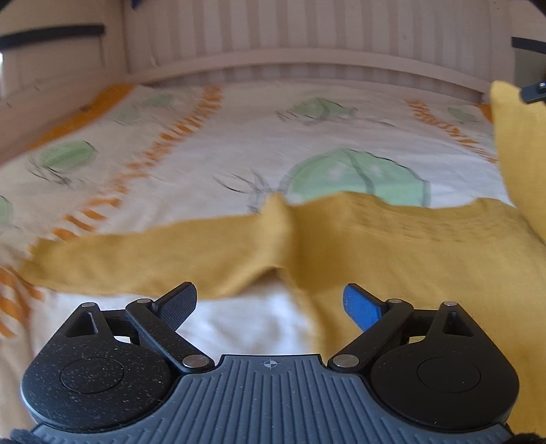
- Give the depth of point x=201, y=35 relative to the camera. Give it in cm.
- approx. 84.4 centimeters
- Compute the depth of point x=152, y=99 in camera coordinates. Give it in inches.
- approx. 32.5 inches
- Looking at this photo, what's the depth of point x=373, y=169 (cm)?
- approx. 40.5 centimeters
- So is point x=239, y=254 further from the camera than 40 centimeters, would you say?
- no
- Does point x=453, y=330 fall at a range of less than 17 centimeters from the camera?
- yes
